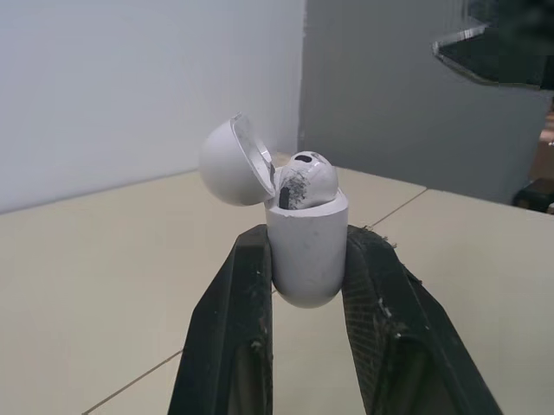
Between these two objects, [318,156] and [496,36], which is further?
[496,36]

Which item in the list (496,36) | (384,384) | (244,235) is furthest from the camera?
(496,36)

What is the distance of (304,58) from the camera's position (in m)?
0.854

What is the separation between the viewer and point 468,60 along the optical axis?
0.458 feet

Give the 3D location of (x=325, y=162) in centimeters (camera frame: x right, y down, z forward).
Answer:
(1.1, -1.1, 8.0)

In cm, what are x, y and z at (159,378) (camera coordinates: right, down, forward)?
(-8.1, 11.6, 23.4)

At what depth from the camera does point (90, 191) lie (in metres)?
0.569

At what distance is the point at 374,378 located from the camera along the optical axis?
65 millimetres

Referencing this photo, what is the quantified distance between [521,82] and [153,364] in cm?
26.9

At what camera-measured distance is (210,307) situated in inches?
2.52

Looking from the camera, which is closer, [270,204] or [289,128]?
[270,204]

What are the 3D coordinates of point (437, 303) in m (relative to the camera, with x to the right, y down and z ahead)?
(0.031, 0.018, 0.065)

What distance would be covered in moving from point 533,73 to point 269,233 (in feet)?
0.408

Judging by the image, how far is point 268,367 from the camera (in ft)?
0.197

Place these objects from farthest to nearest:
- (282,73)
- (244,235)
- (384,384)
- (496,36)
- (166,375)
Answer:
(282,73) → (166,375) → (496,36) → (244,235) → (384,384)

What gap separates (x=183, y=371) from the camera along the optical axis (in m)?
0.056

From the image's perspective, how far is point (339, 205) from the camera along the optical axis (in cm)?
7.8

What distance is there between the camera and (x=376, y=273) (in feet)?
0.227

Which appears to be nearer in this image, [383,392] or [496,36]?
[383,392]

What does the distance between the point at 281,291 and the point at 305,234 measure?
0.019 metres

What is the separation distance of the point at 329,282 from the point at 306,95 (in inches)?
33.86
